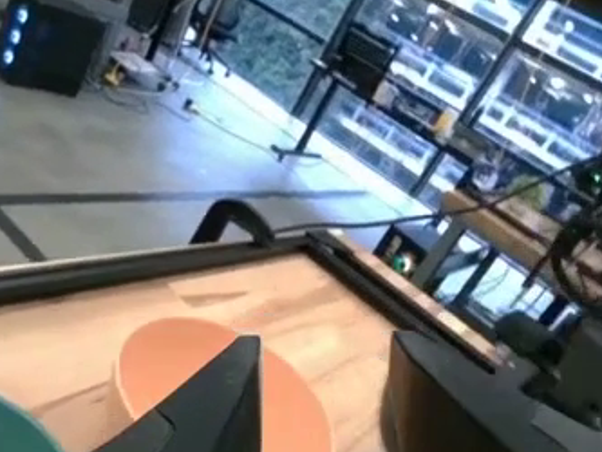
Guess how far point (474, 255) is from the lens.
About 119.0 in.
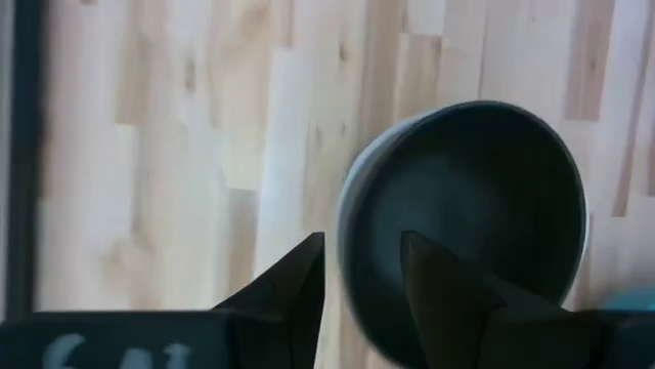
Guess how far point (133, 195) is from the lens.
About 13.6 in.
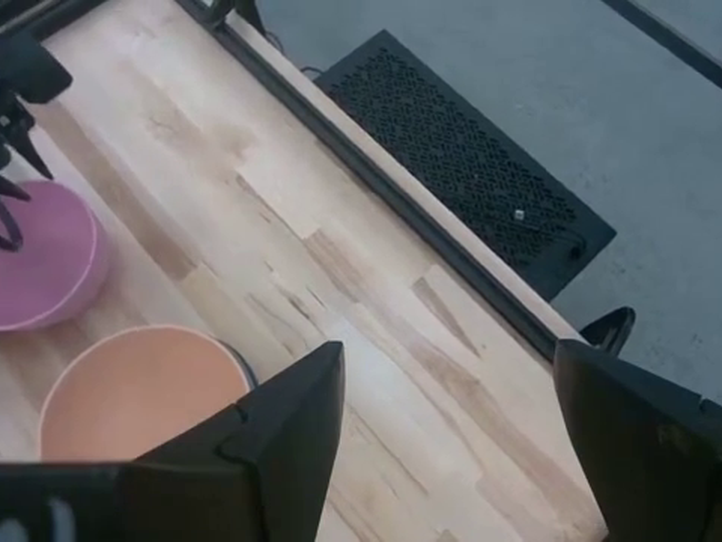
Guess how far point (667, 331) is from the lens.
About 52.3 in.
